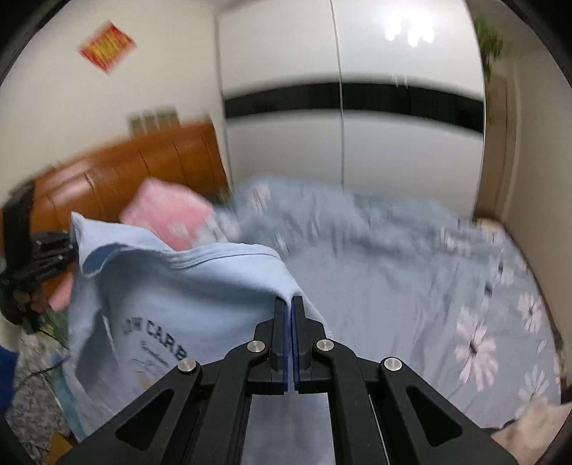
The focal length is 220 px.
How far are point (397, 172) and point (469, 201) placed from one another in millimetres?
607

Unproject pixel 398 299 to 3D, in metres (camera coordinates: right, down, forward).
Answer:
(0.330, 0.158, 0.561)

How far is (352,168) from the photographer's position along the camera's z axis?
1461mm

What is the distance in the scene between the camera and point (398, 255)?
27.68 inches

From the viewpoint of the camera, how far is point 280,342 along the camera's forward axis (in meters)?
0.08

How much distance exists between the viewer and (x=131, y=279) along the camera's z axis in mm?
149

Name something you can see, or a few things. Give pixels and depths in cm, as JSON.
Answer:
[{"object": "bed", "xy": [446, 286], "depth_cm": 54.9}, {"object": "white wardrobe", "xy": [357, 142], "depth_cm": 134.8}, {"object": "sweatshirt", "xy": [171, 297], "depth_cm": 14.6}, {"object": "orange wooden headboard", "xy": [125, 178], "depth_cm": 97.7}]

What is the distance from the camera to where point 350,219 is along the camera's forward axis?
0.80 metres

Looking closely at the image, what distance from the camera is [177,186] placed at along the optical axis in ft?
4.39

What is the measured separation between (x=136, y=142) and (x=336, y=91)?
133.5cm

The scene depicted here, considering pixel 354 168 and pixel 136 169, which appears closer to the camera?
pixel 136 169

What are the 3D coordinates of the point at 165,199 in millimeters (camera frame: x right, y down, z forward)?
(-468, -180, 762)

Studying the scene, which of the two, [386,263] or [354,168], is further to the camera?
[354,168]

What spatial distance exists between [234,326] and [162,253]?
7.1 centimetres

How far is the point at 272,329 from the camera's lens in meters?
0.10

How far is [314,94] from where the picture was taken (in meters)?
1.29

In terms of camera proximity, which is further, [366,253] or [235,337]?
[366,253]

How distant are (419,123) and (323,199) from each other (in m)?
0.96
